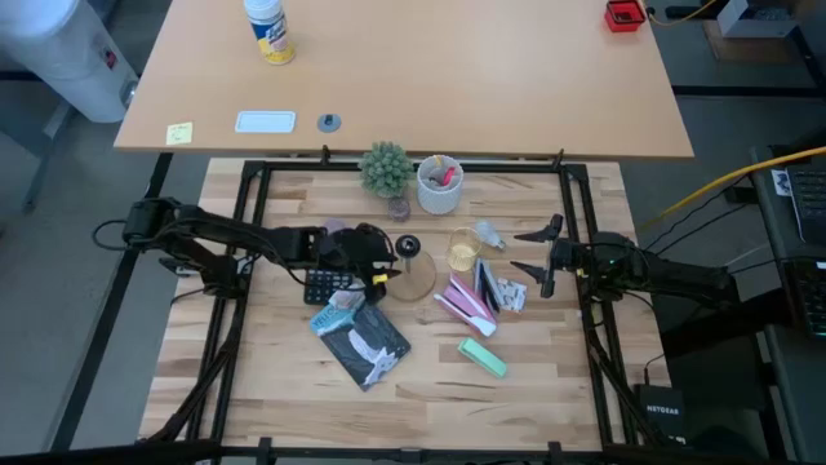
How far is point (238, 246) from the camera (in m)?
0.736
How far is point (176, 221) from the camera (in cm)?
75.0
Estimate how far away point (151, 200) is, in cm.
70.8
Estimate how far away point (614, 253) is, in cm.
78.5
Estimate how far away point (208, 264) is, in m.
0.860
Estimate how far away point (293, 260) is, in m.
0.761
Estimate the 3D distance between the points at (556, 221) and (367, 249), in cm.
41.5
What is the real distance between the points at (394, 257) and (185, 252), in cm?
42.2
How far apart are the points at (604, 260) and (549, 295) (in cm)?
13.1
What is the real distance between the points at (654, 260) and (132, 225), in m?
0.987
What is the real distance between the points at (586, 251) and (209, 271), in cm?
80.2
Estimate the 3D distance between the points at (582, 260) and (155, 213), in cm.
81.7
